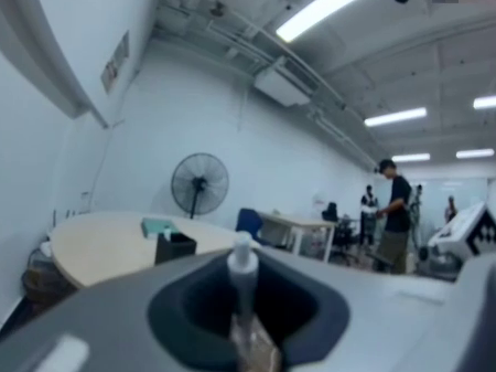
closer to camera (the fan vs the small pen holder) ... the small pen holder
the fan real width ... 0.77 m
